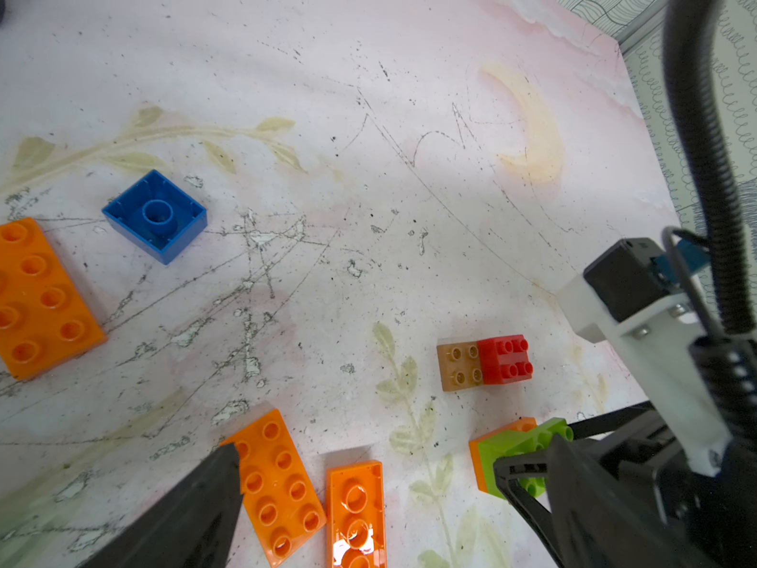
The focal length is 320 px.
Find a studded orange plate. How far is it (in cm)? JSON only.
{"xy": [282, 504], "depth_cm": 16.6}
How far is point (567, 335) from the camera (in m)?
0.32
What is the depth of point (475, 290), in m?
0.28
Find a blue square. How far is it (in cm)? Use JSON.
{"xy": [154, 214], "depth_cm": 17.0}
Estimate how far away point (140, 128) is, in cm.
19.1
